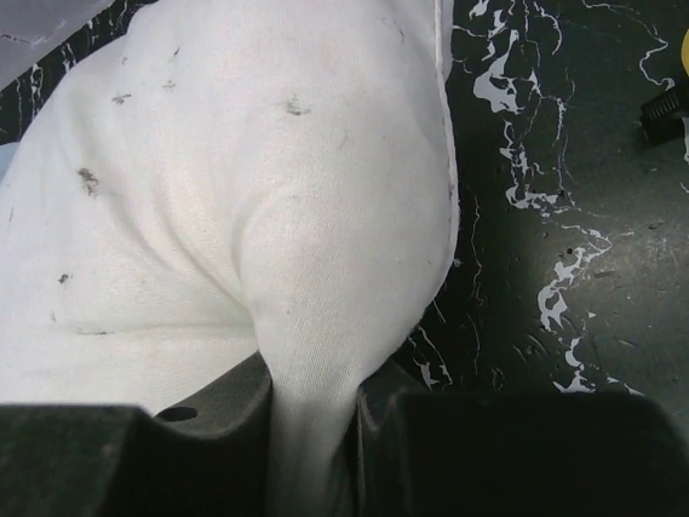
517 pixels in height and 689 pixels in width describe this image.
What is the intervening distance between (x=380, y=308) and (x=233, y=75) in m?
0.081

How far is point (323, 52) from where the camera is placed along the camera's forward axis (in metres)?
0.128

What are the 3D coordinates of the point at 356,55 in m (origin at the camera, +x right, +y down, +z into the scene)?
(0.003, -0.054, 0.127)

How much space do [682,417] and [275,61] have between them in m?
0.273

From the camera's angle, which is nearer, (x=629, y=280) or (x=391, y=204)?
(x=391, y=204)

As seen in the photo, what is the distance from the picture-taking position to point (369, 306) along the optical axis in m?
0.109

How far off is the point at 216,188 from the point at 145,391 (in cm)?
7.1

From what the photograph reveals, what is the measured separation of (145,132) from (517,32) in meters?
0.264

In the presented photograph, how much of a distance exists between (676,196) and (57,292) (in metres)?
0.309

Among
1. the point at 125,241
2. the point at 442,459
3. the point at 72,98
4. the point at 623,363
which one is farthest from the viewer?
the point at 623,363

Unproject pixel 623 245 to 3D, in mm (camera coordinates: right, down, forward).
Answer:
(162, -8, 275)

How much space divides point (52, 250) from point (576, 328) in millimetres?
271

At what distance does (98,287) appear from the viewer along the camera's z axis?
16.0 centimetres

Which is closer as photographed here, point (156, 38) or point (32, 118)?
point (156, 38)

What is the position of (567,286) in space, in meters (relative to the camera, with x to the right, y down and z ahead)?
(0.135, 0.017, 0.286)

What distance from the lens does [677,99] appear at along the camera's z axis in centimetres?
23.8

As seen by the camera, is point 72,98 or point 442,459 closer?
point 442,459

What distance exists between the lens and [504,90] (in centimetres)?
31.8

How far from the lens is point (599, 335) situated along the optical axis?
0.274 meters

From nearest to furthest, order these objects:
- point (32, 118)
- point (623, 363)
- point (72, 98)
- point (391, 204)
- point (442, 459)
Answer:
point (442, 459), point (391, 204), point (72, 98), point (623, 363), point (32, 118)

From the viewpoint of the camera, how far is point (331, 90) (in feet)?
0.406

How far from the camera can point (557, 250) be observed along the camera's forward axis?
29.1 cm

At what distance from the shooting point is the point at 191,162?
145 millimetres
